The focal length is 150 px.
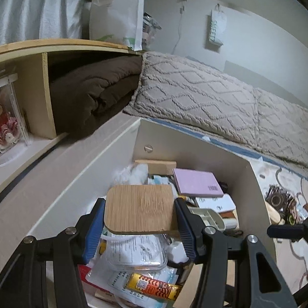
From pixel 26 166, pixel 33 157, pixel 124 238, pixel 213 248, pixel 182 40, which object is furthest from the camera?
pixel 182 40

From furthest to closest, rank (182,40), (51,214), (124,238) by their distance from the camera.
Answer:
(182,40)
(124,238)
(51,214)

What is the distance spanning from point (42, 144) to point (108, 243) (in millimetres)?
338

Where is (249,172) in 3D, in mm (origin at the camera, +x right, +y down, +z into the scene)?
(202, 35, 272)

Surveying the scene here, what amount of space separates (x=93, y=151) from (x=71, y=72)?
0.967 ft

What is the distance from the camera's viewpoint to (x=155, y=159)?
35.1 centimetres

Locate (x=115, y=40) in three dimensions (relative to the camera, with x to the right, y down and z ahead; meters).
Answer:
(-0.167, -0.557, 0.568)

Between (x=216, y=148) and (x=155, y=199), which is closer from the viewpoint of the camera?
(x=155, y=199)

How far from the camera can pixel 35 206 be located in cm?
21.6

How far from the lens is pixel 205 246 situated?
2.66 inches

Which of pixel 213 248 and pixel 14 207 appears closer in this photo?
pixel 213 248

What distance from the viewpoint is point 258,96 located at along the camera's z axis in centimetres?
69.6

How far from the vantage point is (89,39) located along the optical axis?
60.2 centimetres

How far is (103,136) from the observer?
461mm

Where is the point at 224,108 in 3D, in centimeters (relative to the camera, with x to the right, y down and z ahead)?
(33.7, -21.5, 64.2)

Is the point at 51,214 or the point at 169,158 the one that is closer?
the point at 51,214

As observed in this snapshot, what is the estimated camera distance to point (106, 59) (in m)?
0.545

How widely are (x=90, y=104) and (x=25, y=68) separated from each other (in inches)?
8.83

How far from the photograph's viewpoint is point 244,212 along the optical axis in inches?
9.18

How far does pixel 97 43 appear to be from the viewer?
388 mm

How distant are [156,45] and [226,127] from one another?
34.77 inches

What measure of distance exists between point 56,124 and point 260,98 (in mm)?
998

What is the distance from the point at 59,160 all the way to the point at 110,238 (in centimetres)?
27.9
